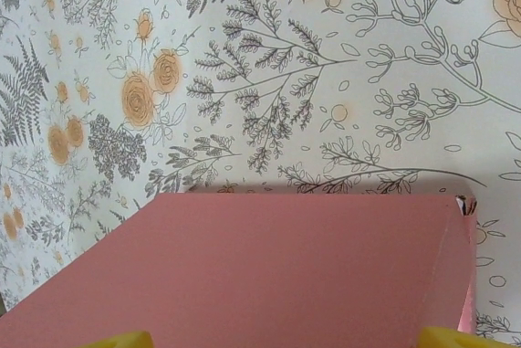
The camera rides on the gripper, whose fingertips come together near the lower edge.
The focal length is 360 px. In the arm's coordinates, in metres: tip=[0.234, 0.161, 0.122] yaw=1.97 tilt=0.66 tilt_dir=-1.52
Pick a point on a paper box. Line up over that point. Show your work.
Paper box: pixel (284, 306)
Where the gripper would land: (331, 305)
Offset right in the picture: about -0.017 m
Offset up in the picture: about -0.005 m
Picture right, in the arm's axes = (cos(yaw), sin(yaw)) = (cos(1.97), sin(1.97)) = (-0.389, 0.921)
Picture up, in the arm's axes = (-sin(yaw), cos(yaw)) = (-0.921, -0.389)
Move = offset right * picture right + offset up * picture up = -0.017 * (-0.389, 0.921) + (-0.005) * (-0.921, -0.389) = (0.011, -0.014) m
Goal = tip + move = (0.234, 0.161) + (0.011, -0.014) = (0.245, 0.147) m
Length of the move = sqrt(0.011^2 + (-0.014)^2) = 0.018 m
Already lined up (within 0.02 m)? 0.018 < 0.02, so yes
